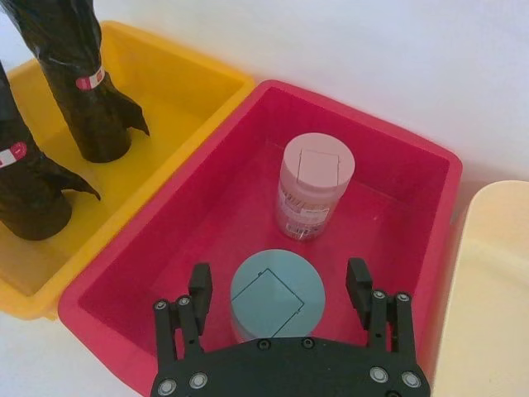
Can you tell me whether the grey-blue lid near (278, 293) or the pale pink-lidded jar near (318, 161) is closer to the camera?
grey-blue lid
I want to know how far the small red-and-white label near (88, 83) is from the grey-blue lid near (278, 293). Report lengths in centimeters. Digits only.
20.6
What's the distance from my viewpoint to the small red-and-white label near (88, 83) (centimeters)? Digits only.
23.9
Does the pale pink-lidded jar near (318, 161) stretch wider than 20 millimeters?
Yes
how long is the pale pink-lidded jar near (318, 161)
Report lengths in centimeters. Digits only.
8.7
